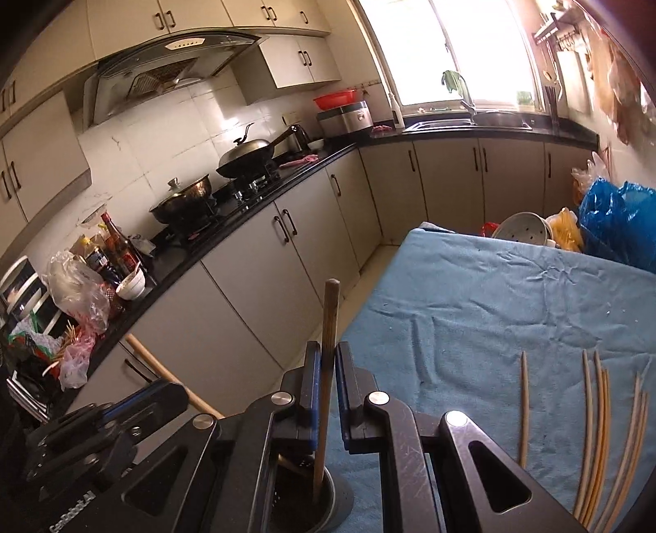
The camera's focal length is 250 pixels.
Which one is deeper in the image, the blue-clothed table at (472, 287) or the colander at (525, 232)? colander
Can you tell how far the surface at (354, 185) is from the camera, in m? 1.408
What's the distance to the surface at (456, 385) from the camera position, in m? 0.248
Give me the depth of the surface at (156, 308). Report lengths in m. 0.662
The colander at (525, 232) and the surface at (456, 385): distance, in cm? 66.3
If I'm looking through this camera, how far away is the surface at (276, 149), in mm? 1553
